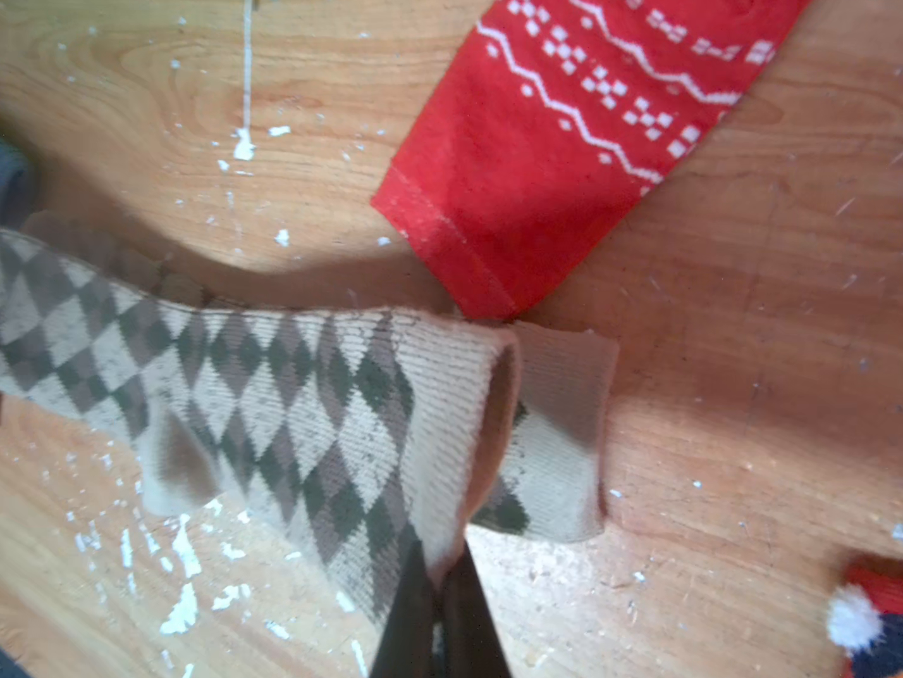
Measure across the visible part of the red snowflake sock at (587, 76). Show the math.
Physical size ≈ 7.8 cm
Endpoints: (495, 3), (686, 153)
Apparent size = √((686 − 495)² + (153 − 3)²) = 243 px
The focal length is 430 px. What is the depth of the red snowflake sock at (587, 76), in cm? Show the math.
Distance from the camera = focal length × physical size / apparent size = 430 × 7.8 / 243 = 13.8 cm
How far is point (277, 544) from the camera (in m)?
0.203
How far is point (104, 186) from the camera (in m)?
0.234
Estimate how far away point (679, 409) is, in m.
0.139
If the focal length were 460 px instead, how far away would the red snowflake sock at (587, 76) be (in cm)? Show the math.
Distance from the camera = focal length × physical size / apparent size = 460 × 7.8 / 243 = 14.8 cm
